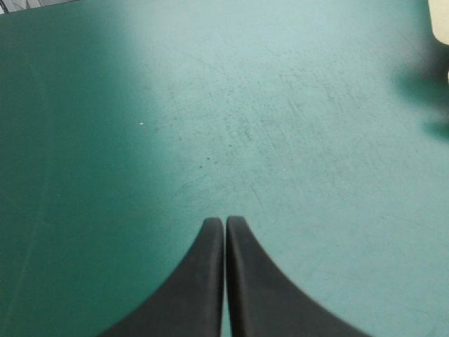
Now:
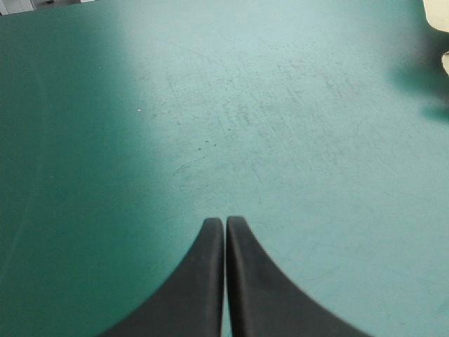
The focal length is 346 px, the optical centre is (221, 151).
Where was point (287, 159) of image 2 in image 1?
[287, 178]
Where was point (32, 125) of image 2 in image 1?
[37, 138]
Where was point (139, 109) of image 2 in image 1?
[141, 123]
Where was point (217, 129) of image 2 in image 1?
[218, 145]
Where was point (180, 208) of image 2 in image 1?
[182, 230]
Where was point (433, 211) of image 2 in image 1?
[427, 237]
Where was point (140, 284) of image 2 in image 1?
hidden
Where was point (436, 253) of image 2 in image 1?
[426, 281]
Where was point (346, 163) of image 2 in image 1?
[344, 184]
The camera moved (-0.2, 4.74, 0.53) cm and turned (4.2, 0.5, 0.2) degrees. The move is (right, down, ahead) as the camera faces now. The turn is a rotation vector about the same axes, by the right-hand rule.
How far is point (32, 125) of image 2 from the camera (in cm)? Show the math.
Match in image 1: (37, 138)
Lens distortion: small
Without the rotation = (37, 138) rotated by (-4.2, -0.5, -0.2) degrees = (33, 164)
Parallax in y = 164 - 125 = 39 px
Pixels from centre = 164 - 151 = 13 px
Depth = (focal length × move down - pixels from centre × move ahead) / parallax = (346 × 4.74 - 13 × 0.53) / 39 = (1640.04 - 6.89) / 39 = 1633.15 / 39 = 41.9 cm
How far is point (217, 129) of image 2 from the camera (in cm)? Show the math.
Match in image 1: (218, 145)
Lens distortion: small
Without the rotation = (218, 145) rotated by (-4.2, -0.5, -0.2) degrees = (215, 170)
Parallax in y = 170 - 129 = 41 px
Pixels from centre = 170 - 151 = 19 px
Depth = (focal length × move down - pixels from centre × move ahead) / parallax = (346 × 4.74 - 19 × 0.53) / 41 = (1640.04 - 10.07) / 41 = 1629.97 / 41 = 39.8 cm
